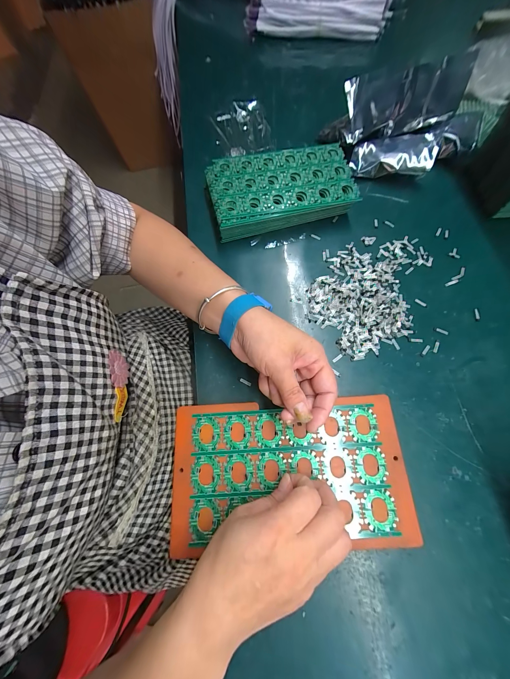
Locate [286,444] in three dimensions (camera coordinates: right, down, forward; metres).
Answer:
(0.033, 0.112, 0.247)

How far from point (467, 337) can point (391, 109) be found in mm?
369

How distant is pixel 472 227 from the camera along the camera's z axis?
346 mm

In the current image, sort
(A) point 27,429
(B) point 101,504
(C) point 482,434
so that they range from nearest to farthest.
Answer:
(A) point 27,429, (B) point 101,504, (C) point 482,434

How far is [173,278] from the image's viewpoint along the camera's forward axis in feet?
0.869

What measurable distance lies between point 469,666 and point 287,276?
415mm

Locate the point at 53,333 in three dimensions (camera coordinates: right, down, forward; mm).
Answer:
(-160, -5, 185)

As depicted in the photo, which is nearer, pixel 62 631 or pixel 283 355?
pixel 283 355

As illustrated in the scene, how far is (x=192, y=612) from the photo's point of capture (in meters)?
0.160

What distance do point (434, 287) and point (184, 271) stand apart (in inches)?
12.91

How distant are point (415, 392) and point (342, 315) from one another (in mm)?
124

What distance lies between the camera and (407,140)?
364mm

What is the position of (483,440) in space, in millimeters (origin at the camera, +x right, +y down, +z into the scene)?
(250, 110, 253)

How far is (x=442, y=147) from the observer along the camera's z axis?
1.203 feet

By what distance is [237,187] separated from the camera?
0.337 meters

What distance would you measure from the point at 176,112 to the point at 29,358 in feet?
3.588

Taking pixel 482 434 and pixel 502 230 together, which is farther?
pixel 502 230

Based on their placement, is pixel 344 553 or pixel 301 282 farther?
pixel 301 282

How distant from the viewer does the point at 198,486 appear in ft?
0.777

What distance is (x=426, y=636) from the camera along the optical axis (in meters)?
0.205

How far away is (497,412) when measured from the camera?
0.262m

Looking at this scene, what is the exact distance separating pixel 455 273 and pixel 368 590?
38.4 centimetres

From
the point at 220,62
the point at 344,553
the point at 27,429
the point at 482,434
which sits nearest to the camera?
the point at 27,429
